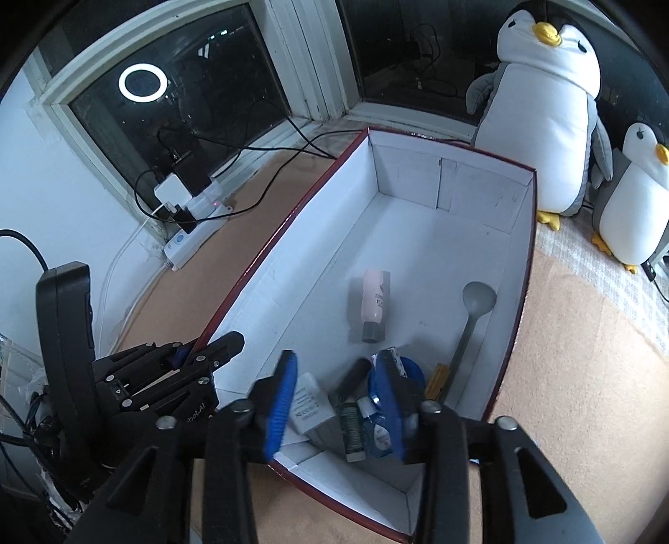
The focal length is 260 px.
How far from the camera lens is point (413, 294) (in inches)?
10.08

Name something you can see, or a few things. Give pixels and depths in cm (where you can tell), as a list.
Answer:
- pink bottle (375, 302): 24.2 cm
- dark tube (351, 427): 19.8 cm
- blue-capped bottle (379, 427)
- grey spoon (475, 310): 22.8 cm
- white tube (307, 404): 20.7 cm

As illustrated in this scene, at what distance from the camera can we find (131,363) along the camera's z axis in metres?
0.138

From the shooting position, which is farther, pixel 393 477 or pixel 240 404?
pixel 393 477

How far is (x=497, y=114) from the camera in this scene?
0.697 feet

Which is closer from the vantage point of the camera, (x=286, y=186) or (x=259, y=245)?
(x=259, y=245)

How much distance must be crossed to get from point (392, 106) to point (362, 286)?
0.410m

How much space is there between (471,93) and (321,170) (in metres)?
0.265

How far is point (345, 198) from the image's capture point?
10.58 inches

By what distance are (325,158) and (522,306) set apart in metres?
0.385

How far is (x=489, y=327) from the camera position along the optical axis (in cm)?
20.7

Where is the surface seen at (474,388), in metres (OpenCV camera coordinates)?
(0.104, 0.073, 0.164)

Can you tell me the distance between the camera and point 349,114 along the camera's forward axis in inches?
18.65

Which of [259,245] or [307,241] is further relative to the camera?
[259,245]

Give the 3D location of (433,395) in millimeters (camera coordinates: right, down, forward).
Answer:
(82, 87, 193)

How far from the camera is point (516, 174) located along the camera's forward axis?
19.0 centimetres

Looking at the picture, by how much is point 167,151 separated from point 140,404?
359 mm

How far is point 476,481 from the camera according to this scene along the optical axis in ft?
0.522
